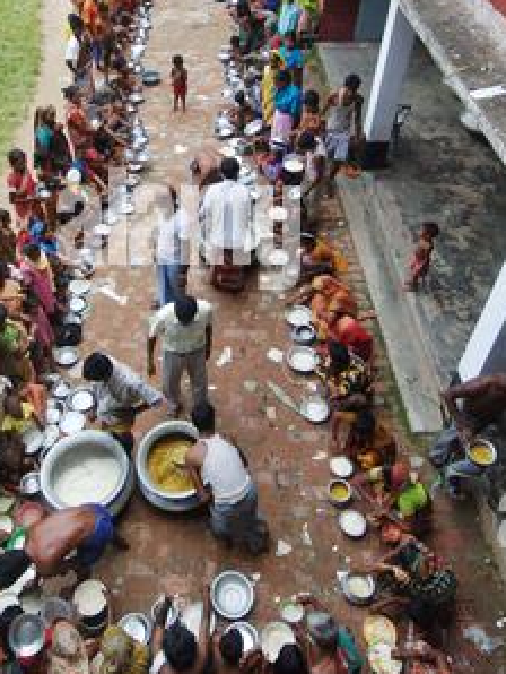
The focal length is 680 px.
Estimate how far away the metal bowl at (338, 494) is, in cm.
577.7
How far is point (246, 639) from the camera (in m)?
4.832
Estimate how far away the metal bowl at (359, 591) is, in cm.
517.6
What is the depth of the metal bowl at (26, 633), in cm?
465.2
